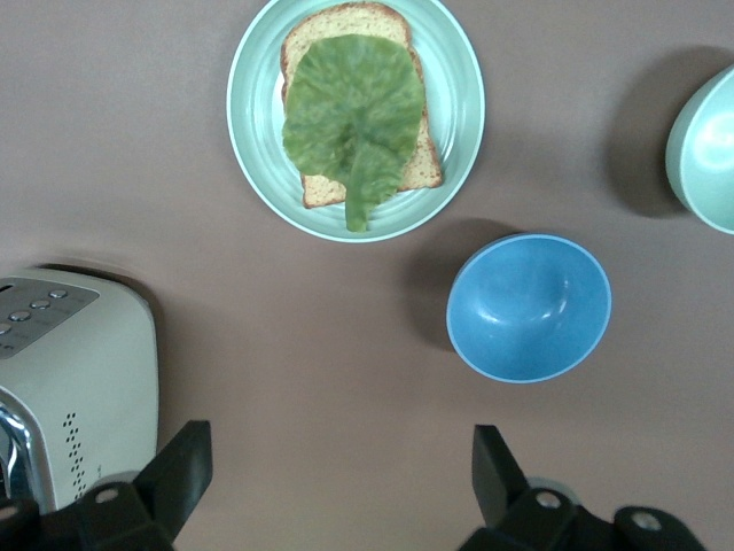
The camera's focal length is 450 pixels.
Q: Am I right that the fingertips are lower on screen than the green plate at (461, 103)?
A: yes
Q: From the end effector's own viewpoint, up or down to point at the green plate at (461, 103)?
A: up
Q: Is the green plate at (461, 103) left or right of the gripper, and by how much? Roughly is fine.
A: right 0.08 meters
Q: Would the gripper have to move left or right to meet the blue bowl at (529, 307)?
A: right
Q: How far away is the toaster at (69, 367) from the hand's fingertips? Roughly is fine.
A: 0.25 meters
